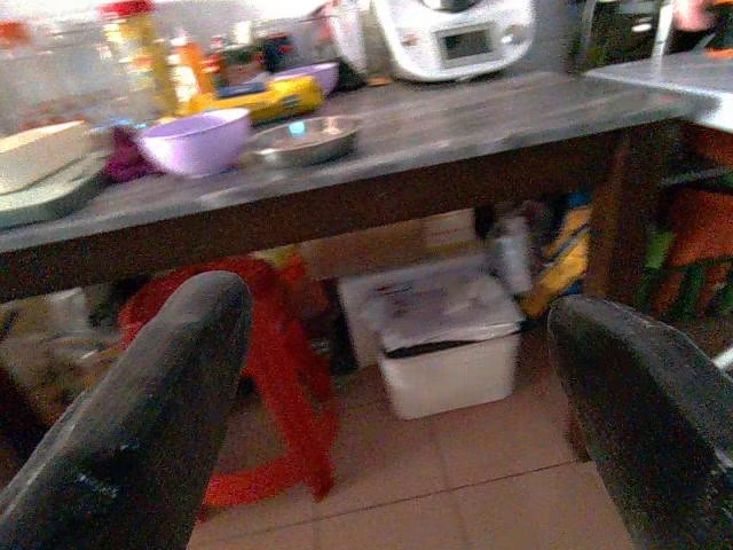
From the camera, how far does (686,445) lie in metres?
0.061

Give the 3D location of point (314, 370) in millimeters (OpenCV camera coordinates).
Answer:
(-132, 227, 1101)

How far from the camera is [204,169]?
57.3cm

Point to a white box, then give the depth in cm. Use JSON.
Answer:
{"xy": [451, 345], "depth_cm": 98.0}

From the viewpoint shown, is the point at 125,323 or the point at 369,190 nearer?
the point at 369,190

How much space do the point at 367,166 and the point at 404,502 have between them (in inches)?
27.50

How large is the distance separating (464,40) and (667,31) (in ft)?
1.179

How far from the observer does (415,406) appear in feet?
3.562

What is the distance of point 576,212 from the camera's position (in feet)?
3.144

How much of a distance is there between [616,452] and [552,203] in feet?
3.610

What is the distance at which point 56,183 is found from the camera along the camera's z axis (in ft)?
1.971

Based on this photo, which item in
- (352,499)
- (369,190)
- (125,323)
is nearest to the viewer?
(369,190)

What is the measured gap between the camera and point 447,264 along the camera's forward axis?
3.659 feet

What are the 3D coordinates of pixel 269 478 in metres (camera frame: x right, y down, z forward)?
(-0.198, 0.403, 0.916)

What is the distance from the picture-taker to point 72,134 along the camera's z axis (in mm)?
695

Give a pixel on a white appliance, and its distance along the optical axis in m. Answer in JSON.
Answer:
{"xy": [451, 34], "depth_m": 0.865}

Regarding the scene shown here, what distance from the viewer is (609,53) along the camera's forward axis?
96.8 cm

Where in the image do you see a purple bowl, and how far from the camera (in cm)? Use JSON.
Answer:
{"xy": [196, 139], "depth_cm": 53.9}

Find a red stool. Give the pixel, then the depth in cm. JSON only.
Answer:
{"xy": [281, 378], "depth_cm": 82.7}

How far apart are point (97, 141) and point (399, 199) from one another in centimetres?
53.5

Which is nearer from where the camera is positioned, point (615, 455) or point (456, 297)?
point (615, 455)

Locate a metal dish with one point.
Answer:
[305,139]
